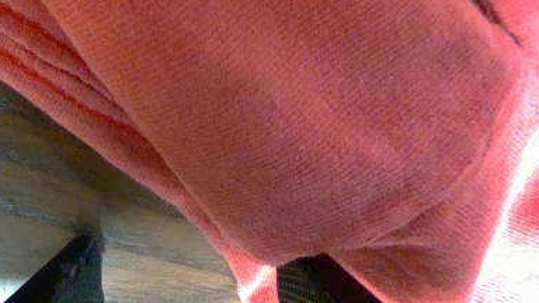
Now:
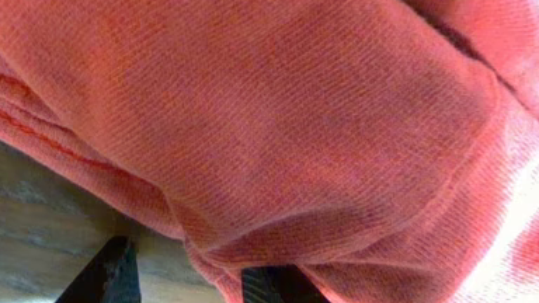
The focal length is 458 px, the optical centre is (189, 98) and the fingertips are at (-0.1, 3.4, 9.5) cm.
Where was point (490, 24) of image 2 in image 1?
out of view
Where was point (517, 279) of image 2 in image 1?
[512, 240]
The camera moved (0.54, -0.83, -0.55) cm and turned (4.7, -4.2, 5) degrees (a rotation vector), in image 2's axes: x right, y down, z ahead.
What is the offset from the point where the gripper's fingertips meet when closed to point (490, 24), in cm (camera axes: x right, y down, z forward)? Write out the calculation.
Same point in image 1: out of view, so can't triangulate
Estimated depth ≈ 7.7 cm
Right of the camera = (x - centre x) × depth / focal length = (490 - 189) × 7.7 / 458 = 5.1 cm
Down from the camera = (y - centre y) × depth / focal length = (24 - 98) × 7.7 / 458 = -1.2 cm
From the fingertips = (right, down, depth) - fingertips = (5.1, -1.2, 7.7) - (-0.1, 3.4, 9.5) = (5.2, -4.6, -1.8) cm
Is that point where the fingertips would close? no
